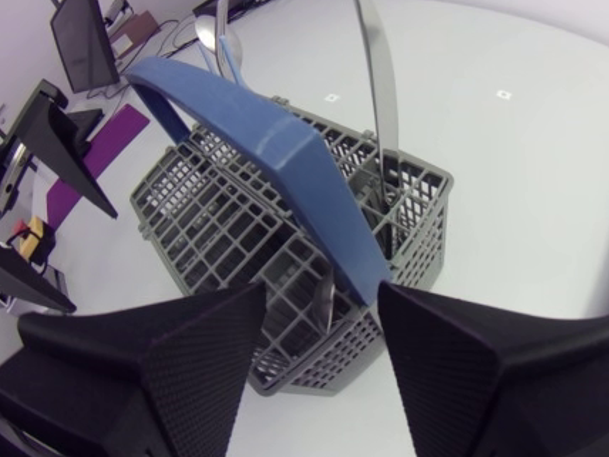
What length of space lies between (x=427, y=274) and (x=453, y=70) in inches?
12.69

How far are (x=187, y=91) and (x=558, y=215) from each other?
307 millimetres

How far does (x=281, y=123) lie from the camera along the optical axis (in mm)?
83

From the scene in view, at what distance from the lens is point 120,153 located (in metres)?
0.599

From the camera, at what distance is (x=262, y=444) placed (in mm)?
229

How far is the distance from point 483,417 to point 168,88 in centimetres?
14.1

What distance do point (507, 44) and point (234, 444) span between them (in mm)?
620

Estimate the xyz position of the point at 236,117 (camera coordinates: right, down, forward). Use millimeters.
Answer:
(-20, -32, 88)

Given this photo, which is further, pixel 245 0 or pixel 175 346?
pixel 245 0

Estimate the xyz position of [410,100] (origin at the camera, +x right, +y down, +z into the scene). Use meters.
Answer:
(0.134, -0.162, 0.372)

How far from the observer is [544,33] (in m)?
0.355

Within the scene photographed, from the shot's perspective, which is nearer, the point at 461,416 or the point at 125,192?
the point at 461,416

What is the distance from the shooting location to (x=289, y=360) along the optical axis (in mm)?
140

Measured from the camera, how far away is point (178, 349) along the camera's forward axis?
61 mm

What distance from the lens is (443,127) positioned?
331 millimetres

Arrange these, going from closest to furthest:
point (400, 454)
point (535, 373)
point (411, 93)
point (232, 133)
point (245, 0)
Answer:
point (535, 373) → point (232, 133) → point (400, 454) → point (411, 93) → point (245, 0)

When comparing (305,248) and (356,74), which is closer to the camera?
(305,248)

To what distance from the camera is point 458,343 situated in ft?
0.202

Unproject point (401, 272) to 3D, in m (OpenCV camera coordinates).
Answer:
(0.052, 0.024, 0.166)

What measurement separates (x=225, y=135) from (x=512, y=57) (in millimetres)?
471

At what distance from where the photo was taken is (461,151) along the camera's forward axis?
1.005 ft

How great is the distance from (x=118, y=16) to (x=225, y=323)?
1502 millimetres

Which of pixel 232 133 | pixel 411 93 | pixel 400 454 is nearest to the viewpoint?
pixel 232 133
